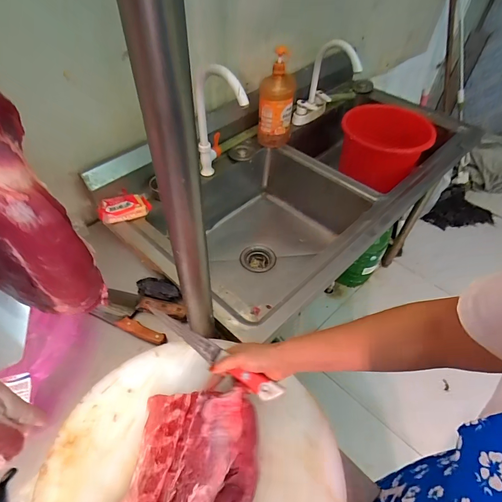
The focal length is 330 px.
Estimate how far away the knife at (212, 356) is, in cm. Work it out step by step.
Opposite edges: (148, 308), (282, 395)
Physical span across the view: about 26.6 cm
Span in pixels = sqrt((282 - 148)^2 + (395 - 308)^2) = 160 px
Depth = focal length * physical span / span in pixels = 330 * 26.6 / 160 = 54.9 cm
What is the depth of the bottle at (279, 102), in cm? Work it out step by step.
Opposite edges: (280, 46), (273, 147)
Physical span across the view: about 31.5 cm
Span in pixels = sqrt((280 - 273)^2 + (147 - 46)^2) = 101 px
Depth = focal length * physical span / span in pixels = 330 * 31.5 / 101 = 102.9 cm
